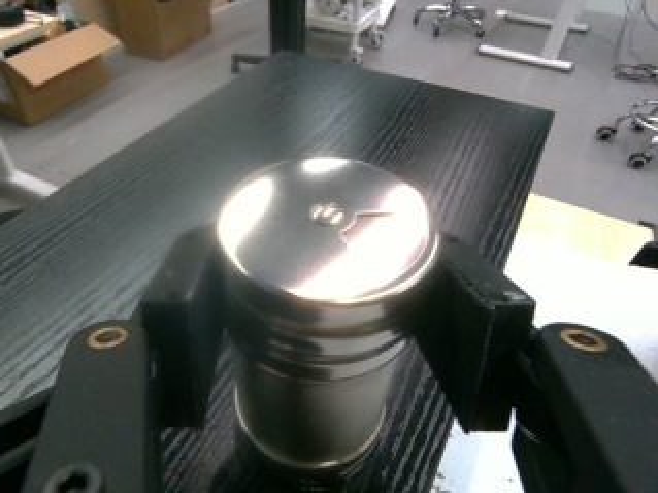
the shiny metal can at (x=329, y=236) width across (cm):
3.3
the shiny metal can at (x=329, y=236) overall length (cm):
6.8
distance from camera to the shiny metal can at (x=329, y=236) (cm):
8.0
